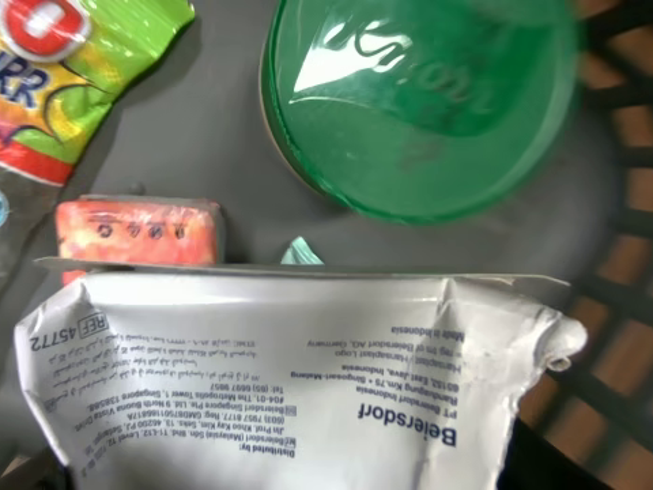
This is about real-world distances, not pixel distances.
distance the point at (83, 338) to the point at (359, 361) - 1.9 in
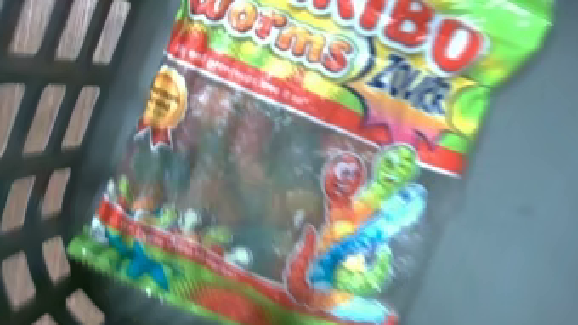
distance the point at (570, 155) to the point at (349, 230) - 4.0 in
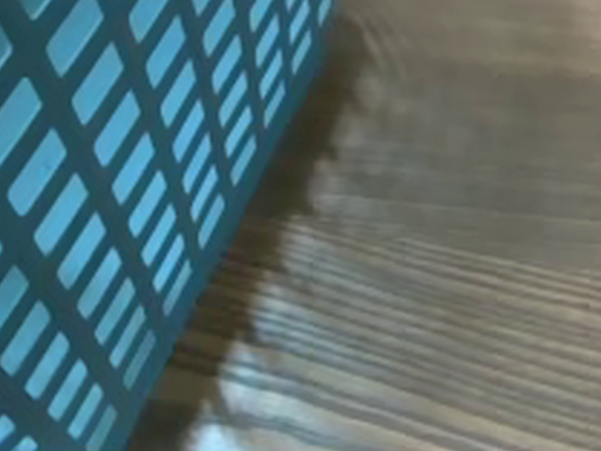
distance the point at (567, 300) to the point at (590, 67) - 5.8 in
